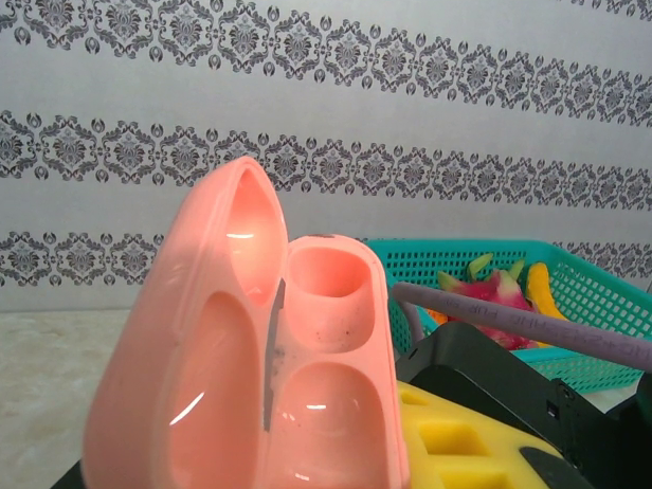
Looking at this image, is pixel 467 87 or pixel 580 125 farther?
pixel 580 125

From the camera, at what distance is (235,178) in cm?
6.7

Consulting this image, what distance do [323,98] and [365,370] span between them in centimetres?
47.7

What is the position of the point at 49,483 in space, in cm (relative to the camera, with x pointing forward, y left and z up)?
(31.3, 21.5, -18.5)

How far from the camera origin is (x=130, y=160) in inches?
18.41

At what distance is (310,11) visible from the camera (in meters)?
0.458

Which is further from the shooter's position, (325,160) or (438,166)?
(438,166)

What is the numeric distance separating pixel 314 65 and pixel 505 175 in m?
0.326

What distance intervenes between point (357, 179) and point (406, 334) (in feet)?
0.721

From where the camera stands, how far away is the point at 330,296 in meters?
0.088

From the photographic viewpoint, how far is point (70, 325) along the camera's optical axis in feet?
1.605

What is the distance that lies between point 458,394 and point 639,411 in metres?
0.072

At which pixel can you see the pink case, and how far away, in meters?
(252, 363), 0.061 meters

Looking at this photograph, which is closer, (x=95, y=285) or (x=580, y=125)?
(x=95, y=285)

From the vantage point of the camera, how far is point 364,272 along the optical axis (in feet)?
0.271

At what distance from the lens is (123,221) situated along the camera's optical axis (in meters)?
0.492

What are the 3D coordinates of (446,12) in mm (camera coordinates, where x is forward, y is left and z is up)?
(499, -143, 277)

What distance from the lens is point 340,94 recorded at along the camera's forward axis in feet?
1.655
